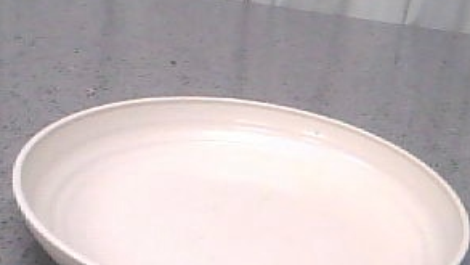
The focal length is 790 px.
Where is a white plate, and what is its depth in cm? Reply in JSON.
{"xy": [214, 214], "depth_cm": 36.0}
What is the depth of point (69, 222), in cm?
33.1
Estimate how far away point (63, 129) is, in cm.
36.9
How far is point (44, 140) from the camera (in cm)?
35.5
